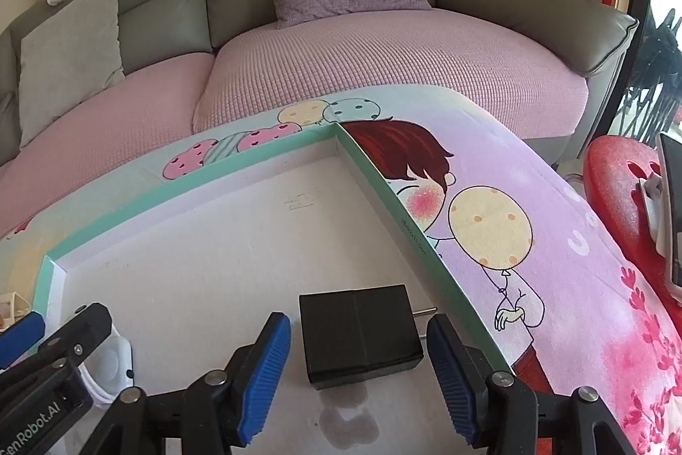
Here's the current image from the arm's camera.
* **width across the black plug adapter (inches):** 2.0
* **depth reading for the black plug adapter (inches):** 4.9
